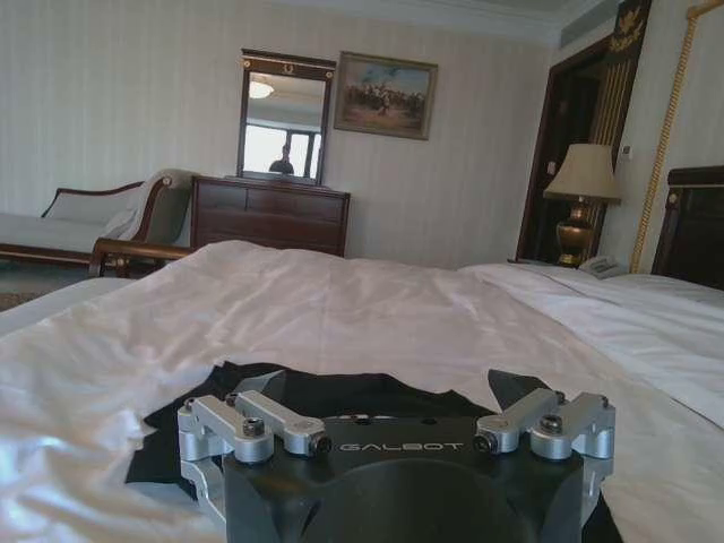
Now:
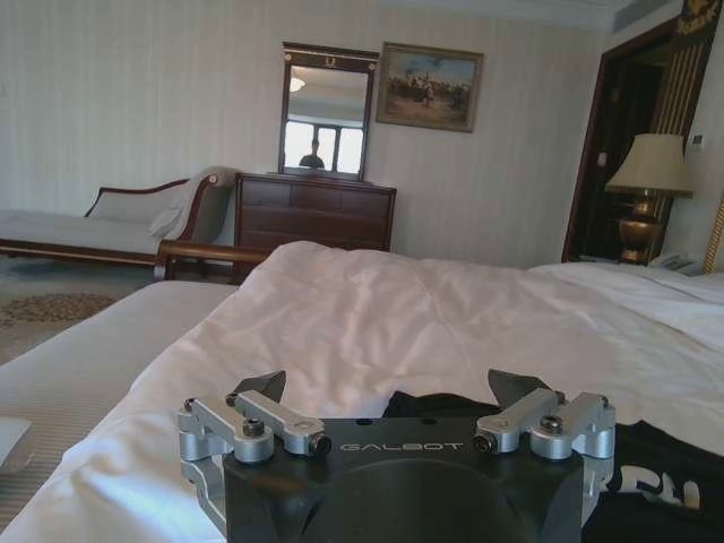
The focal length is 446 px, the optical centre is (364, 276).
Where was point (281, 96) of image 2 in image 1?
[239, 101]
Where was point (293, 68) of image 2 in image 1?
[252, 74]
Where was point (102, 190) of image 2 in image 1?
[59, 191]
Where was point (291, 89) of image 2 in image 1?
[252, 95]
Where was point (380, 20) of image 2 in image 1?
[337, 30]
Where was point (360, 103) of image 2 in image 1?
[318, 110]
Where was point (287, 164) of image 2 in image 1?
[247, 168]
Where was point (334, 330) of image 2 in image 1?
[212, 316]
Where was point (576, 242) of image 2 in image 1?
[529, 246]
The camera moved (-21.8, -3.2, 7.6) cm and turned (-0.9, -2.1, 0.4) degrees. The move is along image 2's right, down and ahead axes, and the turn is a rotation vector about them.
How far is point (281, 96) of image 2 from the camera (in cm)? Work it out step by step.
Same point in image 1: (239, 101)
Lens distortion: small
Without the rotation = (239, 101) rotated by (0.9, 2.1, -0.4) degrees = (255, 95)
Disparity in x = 255 - 281 = -26 px
Pixels from centre = 255 - 364 = -109 px
Depth = (focal length * move right - pixels from centre * move ahead) / disparity = (446 * (-21.8) - (-109) * 7.6) / (-26) = (-9722.8 - (-828.4)) / (-26) = -8894.4 / (-26) = 342.1 cm
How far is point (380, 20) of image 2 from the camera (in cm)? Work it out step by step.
Same point in image 1: (337, 30)
Lens distortion: small
Without the rotation = (337, 30) rotated by (0.9, 2.1, -0.4) degrees = (351, 21)
Disparity in x = 351 - 380 = -29 px
Pixels from centre = 351 - 364 = -13 px
Depth = (focal length * move right - pixels from centre * move ahead) / disparity = (446 * (-21.8) - (-13) * 7.6) / (-29) = (-9722.8 - (-98.8)) / (-29) = -9624 / (-29) = 331.9 cm
